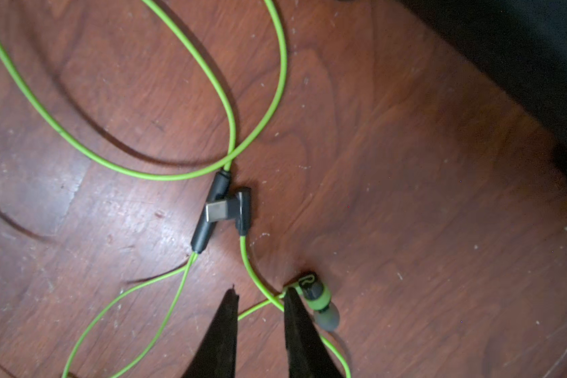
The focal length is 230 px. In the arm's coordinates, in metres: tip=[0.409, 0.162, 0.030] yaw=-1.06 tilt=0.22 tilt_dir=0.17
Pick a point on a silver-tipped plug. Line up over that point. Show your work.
Silver-tipped plug: at (227, 212)
Where the gripper would land: (261, 274)
Gap right in the picture ≈ -0.014 m
Gap up in the picture ≈ 0.036 m
Picture right, in the arm's axes = (cos(yaw), sin(yaw)) = (cos(-1.06), sin(-1.06)) = (0.489, -0.872)
Picture up, in the arm's axes = (-sin(yaw), cos(yaw)) = (0.872, 0.489)
Move = gap right × picture right + gap up × picture up = -0.014 × (0.489, -0.872) + 0.036 × (0.872, 0.489) = (0.025, 0.030) m
New position = tip + move = (0.409, 0.162) + (0.025, 0.030) = (0.434, 0.192) m
Distance to move = √(0.025² + 0.030²) = 0.039 m
Lined up already (within 0.02 m)? 0.039 ≥ 0.02, so no
